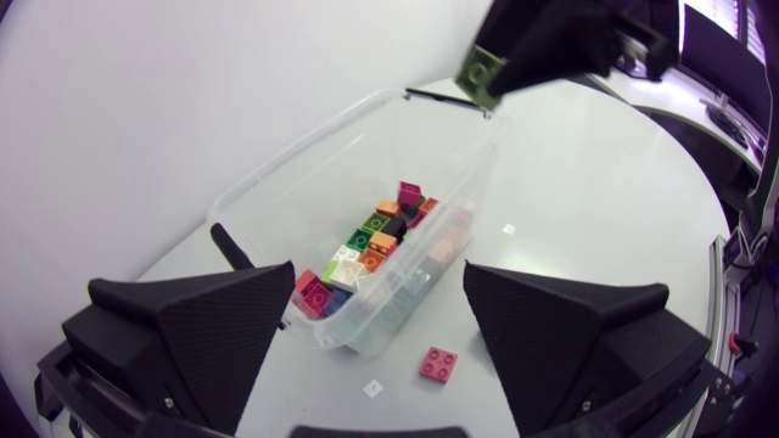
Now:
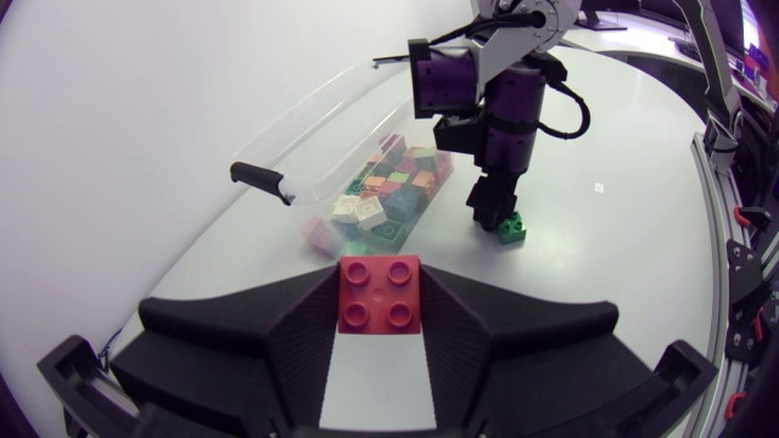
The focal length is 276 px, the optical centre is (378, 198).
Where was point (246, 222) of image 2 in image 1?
hidden
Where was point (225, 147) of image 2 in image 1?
[217, 149]
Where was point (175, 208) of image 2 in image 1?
[157, 210]
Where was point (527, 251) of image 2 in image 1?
hidden
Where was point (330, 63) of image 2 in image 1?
[349, 65]
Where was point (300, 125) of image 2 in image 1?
[303, 164]
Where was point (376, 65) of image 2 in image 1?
[408, 96]
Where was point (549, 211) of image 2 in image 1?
hidden
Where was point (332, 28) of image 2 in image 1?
[359, 25]
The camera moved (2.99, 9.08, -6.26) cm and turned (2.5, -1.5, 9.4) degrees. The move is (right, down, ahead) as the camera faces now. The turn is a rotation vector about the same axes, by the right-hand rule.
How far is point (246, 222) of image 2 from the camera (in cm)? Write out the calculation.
In image 1: hidden, so can't triangulate
Estimated depth ≈ 51.3 cm
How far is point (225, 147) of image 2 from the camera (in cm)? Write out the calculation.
In image 1: (217, 149)
Lens distortion: too large to triangulate
Estimated depth ≈ 55.2 cm
